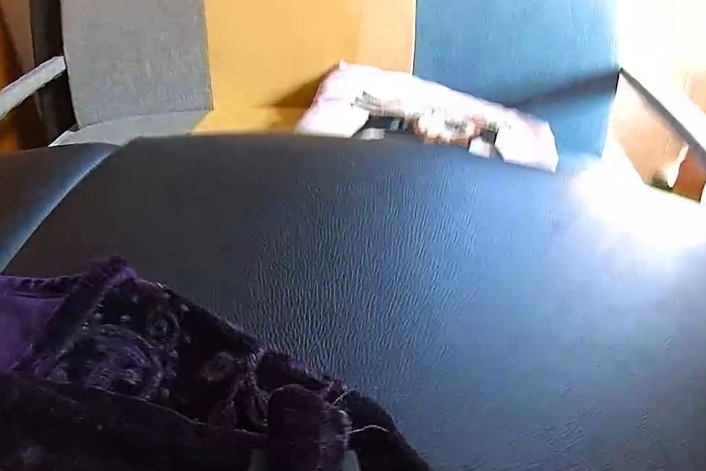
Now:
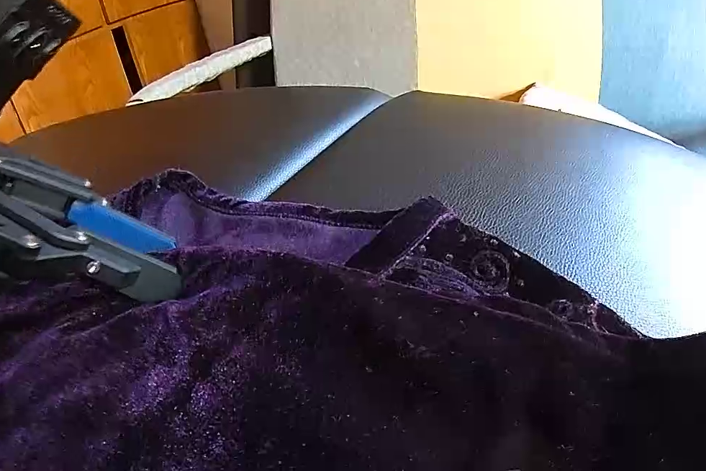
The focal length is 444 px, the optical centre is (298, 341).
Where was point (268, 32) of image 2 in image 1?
[61, 51]
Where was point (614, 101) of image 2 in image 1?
[433, 68]
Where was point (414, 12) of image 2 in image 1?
[204, 6]
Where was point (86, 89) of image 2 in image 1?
out of view
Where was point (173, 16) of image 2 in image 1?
out of view
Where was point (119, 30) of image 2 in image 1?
out of view
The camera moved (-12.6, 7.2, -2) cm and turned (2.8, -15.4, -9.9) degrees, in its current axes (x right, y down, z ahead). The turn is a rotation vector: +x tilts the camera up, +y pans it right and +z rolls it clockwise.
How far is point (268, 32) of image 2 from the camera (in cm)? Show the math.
In image 1: (61, 51)
Lens distortion: too large to triangulate
Depth ≈ 92.8 cm
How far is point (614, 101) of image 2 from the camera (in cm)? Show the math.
In image 1: (433, 68)
Lens distortion: too large to triangulate
Depth ≈ 57.0 cm
